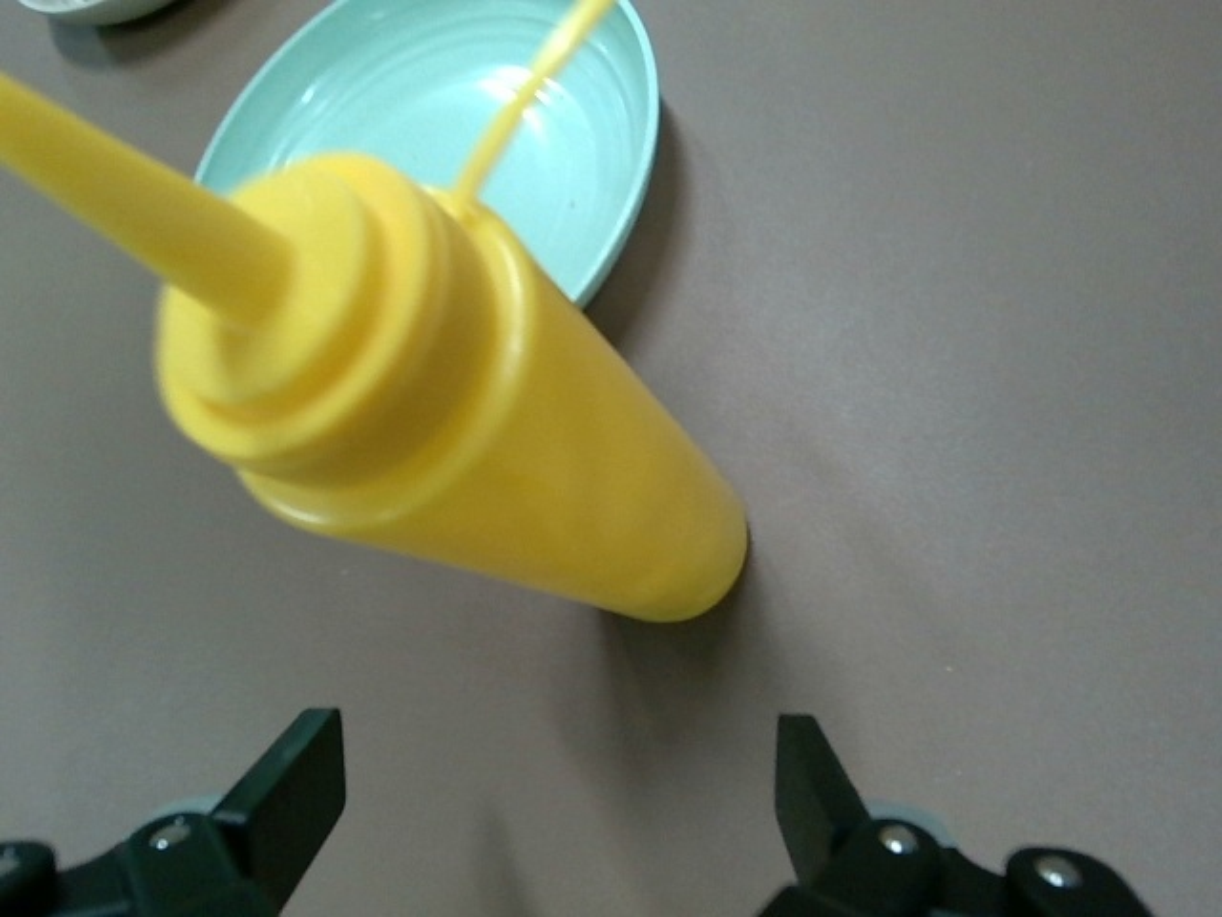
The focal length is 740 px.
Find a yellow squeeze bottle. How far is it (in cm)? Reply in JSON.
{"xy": [371, 352], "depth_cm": 7.3}
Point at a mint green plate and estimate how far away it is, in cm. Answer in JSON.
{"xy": [401, 81], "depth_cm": 30.3}
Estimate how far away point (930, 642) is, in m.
0.184
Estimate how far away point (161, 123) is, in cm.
36.9
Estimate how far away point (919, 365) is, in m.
0.205
